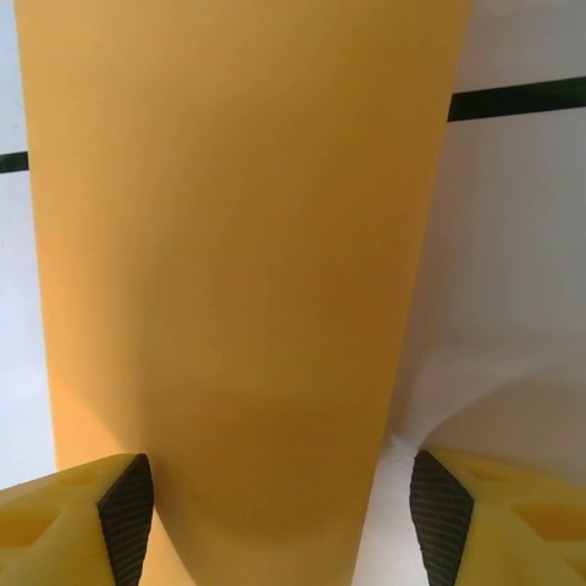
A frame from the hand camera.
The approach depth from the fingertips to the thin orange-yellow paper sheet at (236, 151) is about 2 centimeters.
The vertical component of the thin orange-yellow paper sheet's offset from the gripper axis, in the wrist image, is 6 centimeters up.
